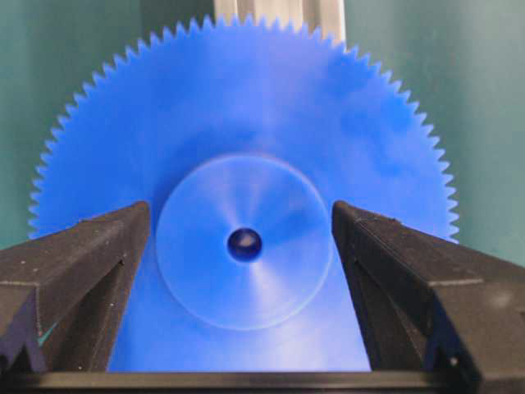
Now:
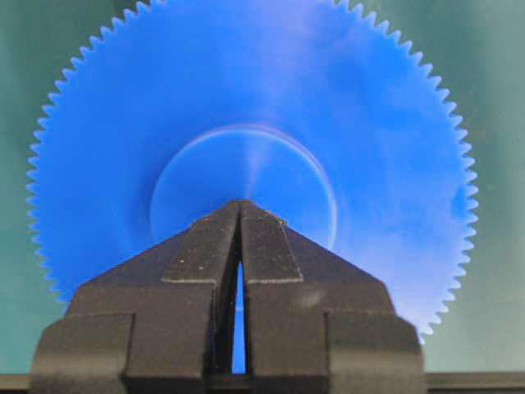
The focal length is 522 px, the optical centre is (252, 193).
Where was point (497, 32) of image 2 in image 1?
[499, 110]
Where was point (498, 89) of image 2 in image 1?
[493, 160]
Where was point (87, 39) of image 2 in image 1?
[132, 45]
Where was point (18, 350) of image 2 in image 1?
out of view
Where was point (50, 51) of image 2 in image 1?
[95, 48]
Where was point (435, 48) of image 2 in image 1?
[444, 114]
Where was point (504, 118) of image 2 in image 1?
[495, 186]
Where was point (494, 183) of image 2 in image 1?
[478, 244]
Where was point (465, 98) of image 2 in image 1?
[464, 162]
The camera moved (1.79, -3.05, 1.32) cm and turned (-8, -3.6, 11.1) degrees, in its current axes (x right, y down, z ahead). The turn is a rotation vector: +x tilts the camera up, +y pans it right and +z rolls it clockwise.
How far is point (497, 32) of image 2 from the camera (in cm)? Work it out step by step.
Same point in image 1: (499, 110)
Lens distortion: small
Without the rotation = (499, 110) rotated by (8, 3.6, -11.1) degrees = (522, -24)
Disparity in y = -24 − 32 = -56 px
Pixels from centre = -24 − 193 = -217 px
Depth = (focal length × move down − pixels from centre × move ahead) ÷ disparity = (522 × (-3.05) − (-217) × 1.32) ÷ (-56) = (-1592.1 − (-286.44)) ÷ (-56) = -1305.66 ÷ (-56) = 23.3 cm
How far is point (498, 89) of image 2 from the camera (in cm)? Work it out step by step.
Same point in image 1: (493, 160)
Lens distortion: small
Without the rotation = (493, 160) rotated by (8, 3.6, -11.1) degrees = (522, 32)
Disparity in y = 32 − 89 = -57 px
Pixels from centre = 32 − 193 = -161 px
Depth = (focal length × move down − pixels from centre × move ahead) ÷ disparity = (522 × (-3.05) − (-161) × 1.32) ÷ (-57) = (-1592.1 − (-212.52)) ÷ (-57) = -1379.58 ÷ (-57) = 24.2 cm
